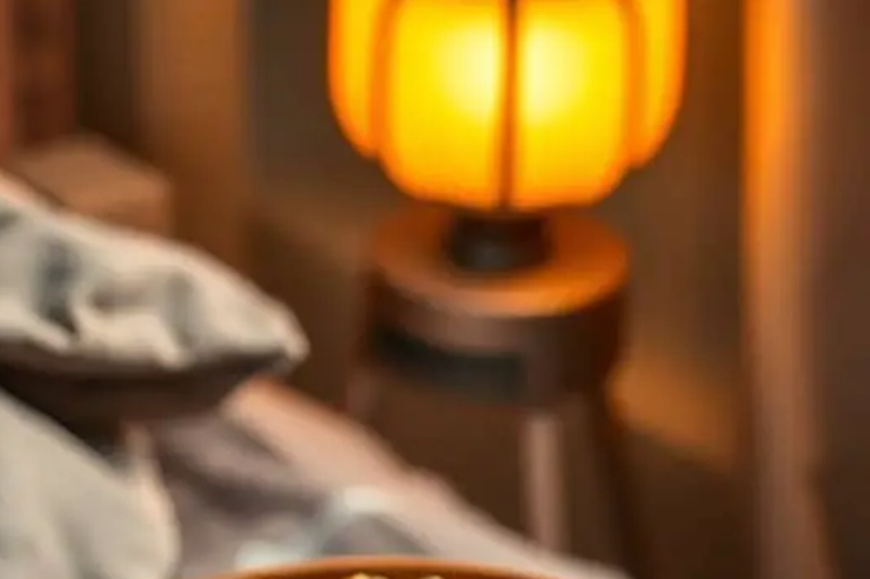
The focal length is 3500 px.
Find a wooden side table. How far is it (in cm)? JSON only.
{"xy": [509, 350], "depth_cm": 168.9}
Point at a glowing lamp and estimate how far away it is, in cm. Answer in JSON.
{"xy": [506, 47], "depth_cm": 159.2}
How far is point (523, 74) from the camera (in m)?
1.60
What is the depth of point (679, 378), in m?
1.92
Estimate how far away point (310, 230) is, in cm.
209.4
